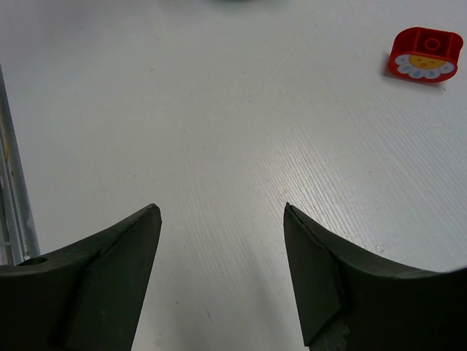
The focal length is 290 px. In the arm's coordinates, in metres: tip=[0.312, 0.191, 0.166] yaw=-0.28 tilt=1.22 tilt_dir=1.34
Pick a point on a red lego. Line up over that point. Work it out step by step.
Red lego: at (425, 54)
Going straight down, the gripper lands at: (246, 243)
Error right in the picture ≈ 0.180 m
Error up in the picture ≈ 0.174 m
Picture right, in the arm's axes = (cos(yaw), sin(yaw)) = (cos(-0.28), sin(-0.28)) = (0.961, -0.276)
Picture up, in the arm's axes = (-sin(yaw), cos(yaw)) = (0.276, 0.961)
Move = error right · picture right + error up · picture up = 0.180 · (0.961, -0.276) + 0.174 · (0.276, 0.961) = (0.221, 0.118) m
Goal = tip + move = (0.312, 0.191) + (0.221, 0.118) = (0.533, 0.309) m
Length of the move = √(0.221² + 0.118²) = 0.251 m
Lined up to begin with (within 0.02 m)? 0.251 ≥ 0.02, so no
